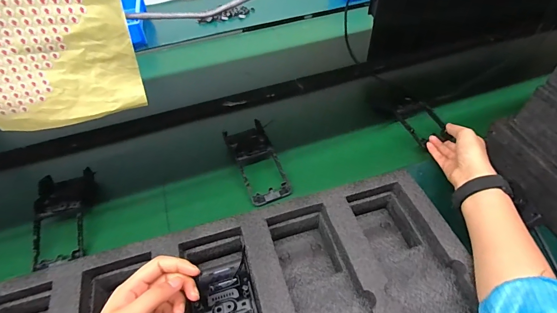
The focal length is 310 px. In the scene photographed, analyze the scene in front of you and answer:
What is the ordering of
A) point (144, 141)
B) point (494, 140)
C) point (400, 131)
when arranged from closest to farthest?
1. point (494, 140)
2. point (400, 131)
3. point (144, 141)

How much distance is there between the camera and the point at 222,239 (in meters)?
0.424

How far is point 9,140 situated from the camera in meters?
0.979

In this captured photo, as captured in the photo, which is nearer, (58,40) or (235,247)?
(58,40)

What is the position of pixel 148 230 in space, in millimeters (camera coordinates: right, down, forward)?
(-213, 122, 510)

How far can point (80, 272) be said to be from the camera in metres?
0.377

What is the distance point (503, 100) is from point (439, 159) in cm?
25.0

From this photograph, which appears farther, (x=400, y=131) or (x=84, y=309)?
(x=400, y=131)

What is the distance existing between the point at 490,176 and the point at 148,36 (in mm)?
1068

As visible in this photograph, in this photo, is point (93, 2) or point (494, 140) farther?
point (494, 140)

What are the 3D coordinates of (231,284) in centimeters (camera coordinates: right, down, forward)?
(-5.9, 16.1, 38.9)

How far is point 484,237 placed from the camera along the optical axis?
358 millimetres

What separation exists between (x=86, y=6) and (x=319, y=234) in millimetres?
388

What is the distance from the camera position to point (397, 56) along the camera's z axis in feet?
3.070

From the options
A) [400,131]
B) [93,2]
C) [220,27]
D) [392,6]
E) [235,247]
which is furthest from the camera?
[220,27]

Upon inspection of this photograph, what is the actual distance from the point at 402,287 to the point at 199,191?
367 millimetres

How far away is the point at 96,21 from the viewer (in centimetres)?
24.0

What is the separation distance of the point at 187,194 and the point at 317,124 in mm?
331

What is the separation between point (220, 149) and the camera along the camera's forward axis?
710 mm

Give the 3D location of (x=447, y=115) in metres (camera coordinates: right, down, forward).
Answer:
(0.339, -0.082, 0.622)

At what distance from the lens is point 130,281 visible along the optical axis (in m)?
0.316

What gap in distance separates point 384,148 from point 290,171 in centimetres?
18.6

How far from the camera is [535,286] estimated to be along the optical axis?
279 millimetres
